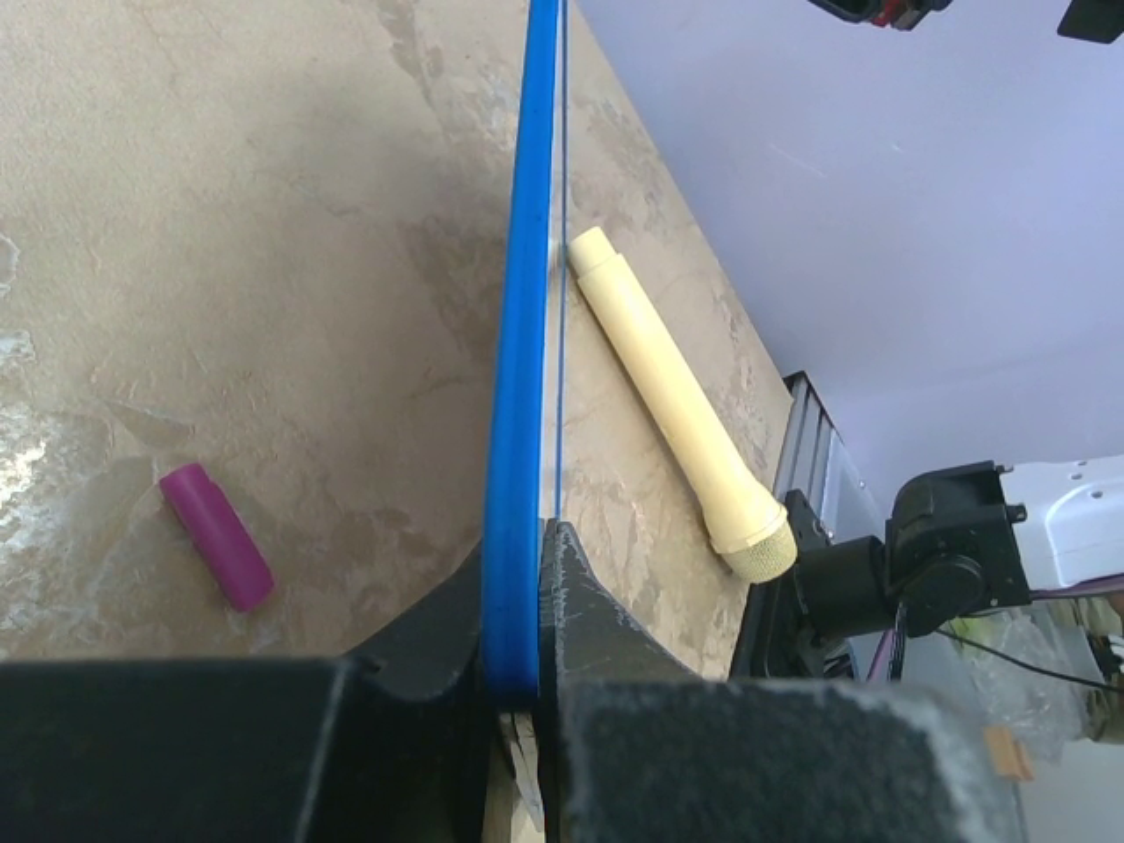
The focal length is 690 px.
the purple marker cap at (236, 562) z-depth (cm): 18.2
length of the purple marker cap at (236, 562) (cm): 4.2
